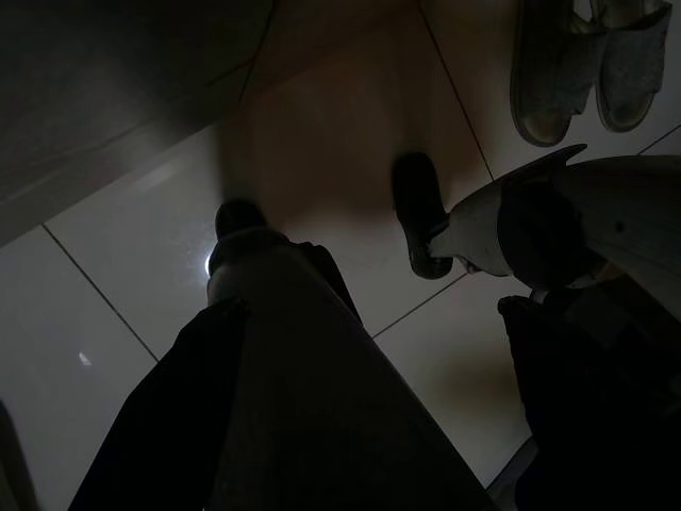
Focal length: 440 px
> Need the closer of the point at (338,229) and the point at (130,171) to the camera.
point at (130,171)
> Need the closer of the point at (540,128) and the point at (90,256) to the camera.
point at (90,256)
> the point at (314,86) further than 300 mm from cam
Yes
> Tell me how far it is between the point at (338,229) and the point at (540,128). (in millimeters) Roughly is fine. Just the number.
331
